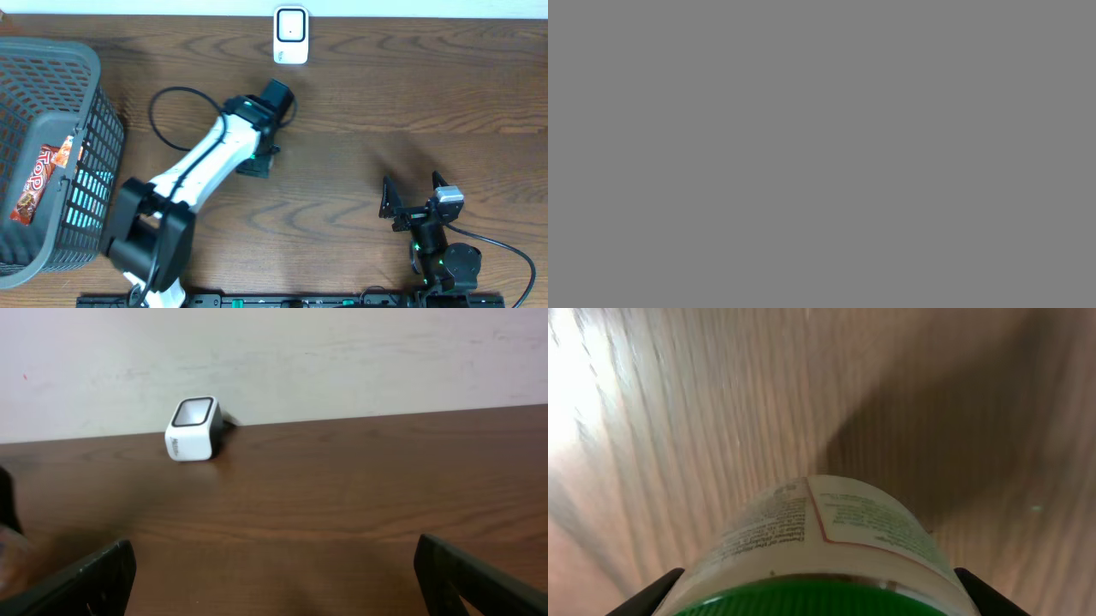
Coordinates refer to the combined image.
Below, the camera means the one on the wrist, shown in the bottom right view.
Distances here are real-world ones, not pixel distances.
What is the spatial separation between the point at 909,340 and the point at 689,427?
9.6cm

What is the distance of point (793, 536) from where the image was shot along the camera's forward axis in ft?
0.235

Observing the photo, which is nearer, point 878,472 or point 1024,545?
point 878,472

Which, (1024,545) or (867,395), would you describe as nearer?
(867,395)

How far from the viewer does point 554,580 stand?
164mm

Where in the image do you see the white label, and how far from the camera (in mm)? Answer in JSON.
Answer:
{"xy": [863, 515], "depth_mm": 85}

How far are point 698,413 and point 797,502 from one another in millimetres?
77

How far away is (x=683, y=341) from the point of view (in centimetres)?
13.4

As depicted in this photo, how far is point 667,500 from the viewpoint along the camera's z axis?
6.18 inches

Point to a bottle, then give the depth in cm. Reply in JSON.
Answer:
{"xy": [826, 531], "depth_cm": 7.3}

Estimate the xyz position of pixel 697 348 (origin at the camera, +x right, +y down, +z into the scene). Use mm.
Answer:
(-48, -44, 136)

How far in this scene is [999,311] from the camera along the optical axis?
0.145 meters

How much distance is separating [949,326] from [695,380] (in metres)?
0.103

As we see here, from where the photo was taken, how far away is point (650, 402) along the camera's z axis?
141 millimetres

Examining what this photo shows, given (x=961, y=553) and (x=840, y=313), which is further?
(x=961, y=553)

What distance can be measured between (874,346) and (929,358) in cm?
2.4

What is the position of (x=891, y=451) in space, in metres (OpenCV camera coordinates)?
(0.031, -0.005, 0.162)

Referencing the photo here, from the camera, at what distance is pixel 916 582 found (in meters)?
0.063

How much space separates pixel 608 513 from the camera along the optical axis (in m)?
0.156
